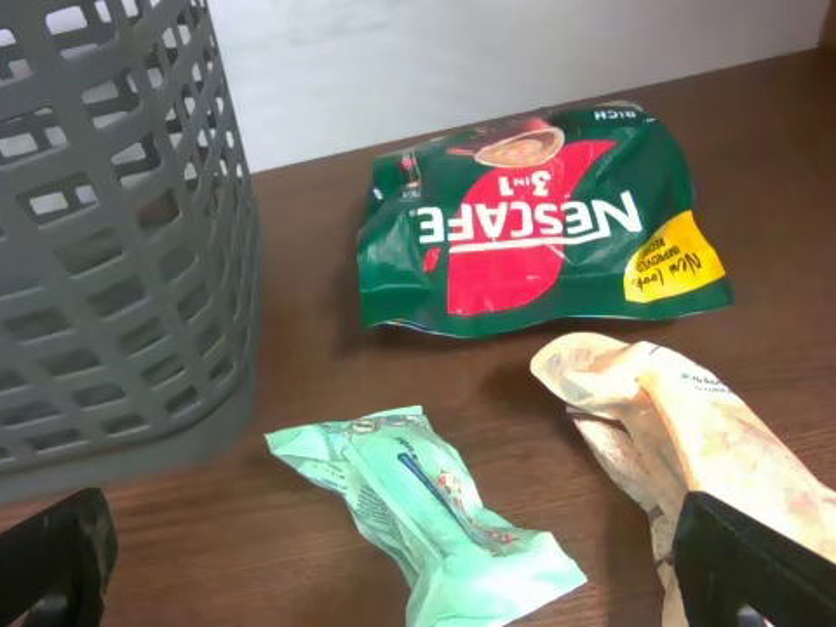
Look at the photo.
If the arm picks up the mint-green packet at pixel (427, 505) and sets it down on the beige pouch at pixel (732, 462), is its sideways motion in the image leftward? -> no
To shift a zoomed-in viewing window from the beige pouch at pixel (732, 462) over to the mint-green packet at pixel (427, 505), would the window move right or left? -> left
